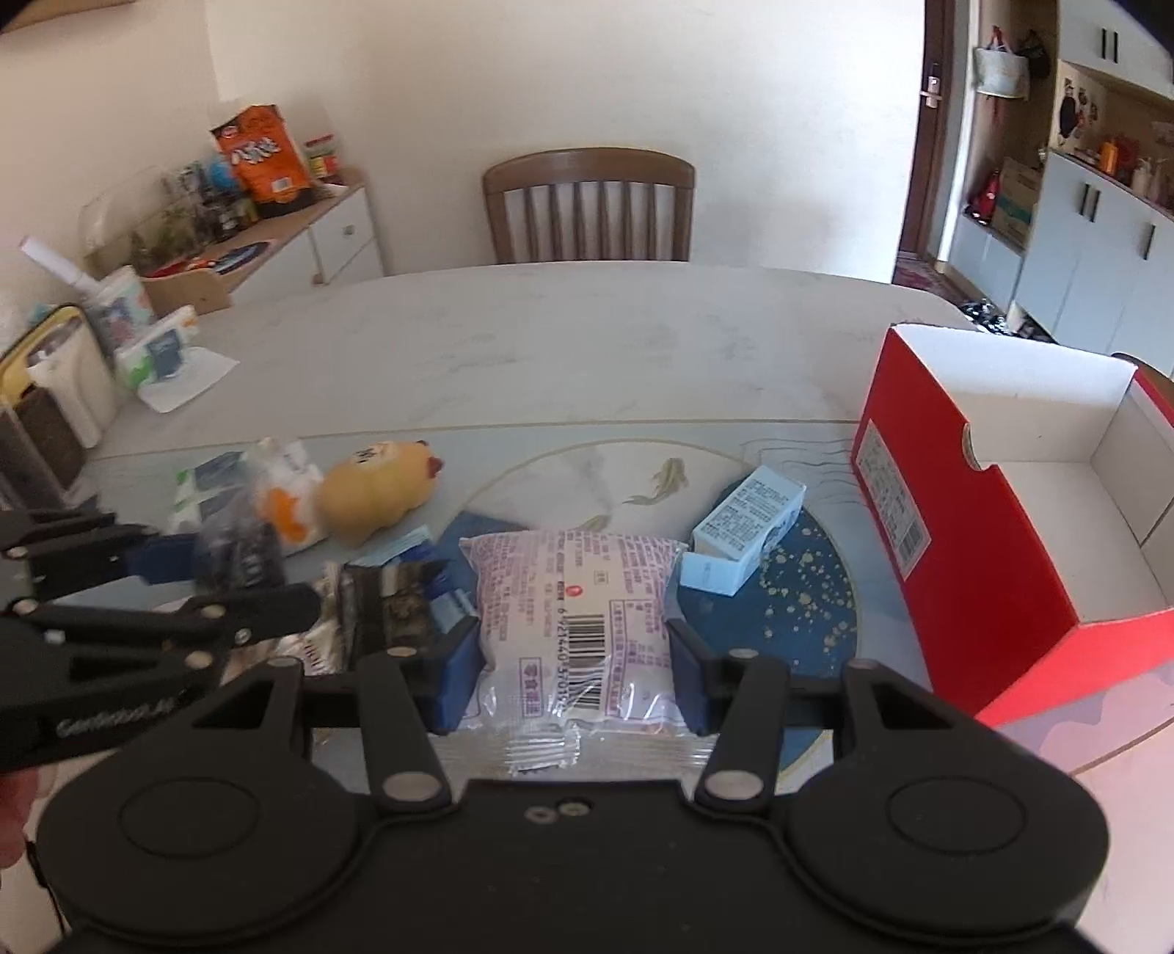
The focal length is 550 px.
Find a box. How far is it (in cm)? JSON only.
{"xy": [1012, 468], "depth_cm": 33.3}
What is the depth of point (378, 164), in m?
1.030
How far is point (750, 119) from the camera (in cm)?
93.7
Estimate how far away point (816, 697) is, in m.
0.084
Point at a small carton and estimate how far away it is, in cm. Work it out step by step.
Location: (760, 511)
Endpoints: (713, 510), (763, 552)
Size in the image = √((763 − 713)² + (552 − 510)²) = 65 px
Real size ≈ 3.5 cm
Depth = focal length × real size / size in the image = 550 × 3.5 / 65 = 29.6 cm
